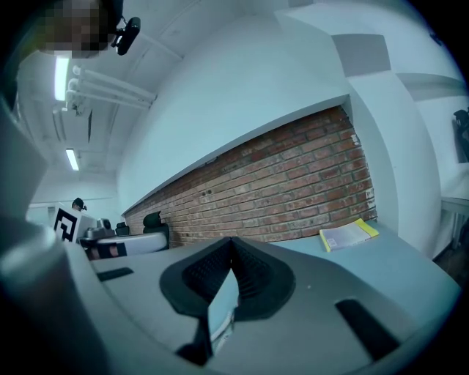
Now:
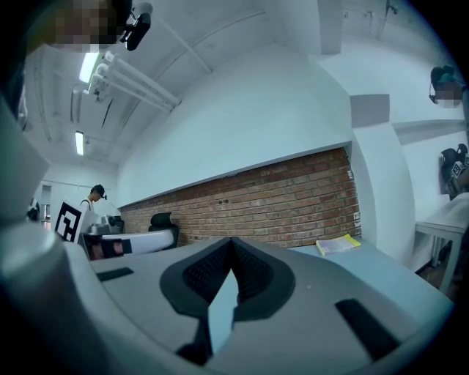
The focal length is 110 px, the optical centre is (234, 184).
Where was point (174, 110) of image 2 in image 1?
[152, 106]
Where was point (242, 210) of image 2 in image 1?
[226, 200]
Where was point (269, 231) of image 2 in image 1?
[259, 222]
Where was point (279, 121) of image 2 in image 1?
[253, 87]
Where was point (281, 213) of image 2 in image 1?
[272, 199]
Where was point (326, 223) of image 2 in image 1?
[331, 207]
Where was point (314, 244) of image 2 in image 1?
[317, 234]
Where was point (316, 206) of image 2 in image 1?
[315, 185]
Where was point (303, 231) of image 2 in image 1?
[301, 218]
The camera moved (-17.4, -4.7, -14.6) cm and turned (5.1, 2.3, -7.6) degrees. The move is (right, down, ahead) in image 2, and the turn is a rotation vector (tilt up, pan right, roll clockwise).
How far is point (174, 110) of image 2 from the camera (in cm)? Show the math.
Same point in image 1: (152, 106)
Lens distortion: too large to triangulate
Depth by eye: about 146.1 cm
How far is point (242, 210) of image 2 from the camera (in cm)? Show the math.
Same point in image 1: (226, 200)
Lens distortion: small
Without the rotation = (226, 200) rotated by (-5.1, -2.3, 7.6) degrees = (219, 209)
Parallax in x = 219 - 242 = -23 px
Pixels from centre = 219 - 234 = -15 px
Depth = (focal length * move right - pixels from centre * move ahead) / parallax = (110 * (-17.4) - (-15) * (-14.6)) / (-23) = (-1914 - 219) / (-23) = -2133 / (-23) = 92.7 cm
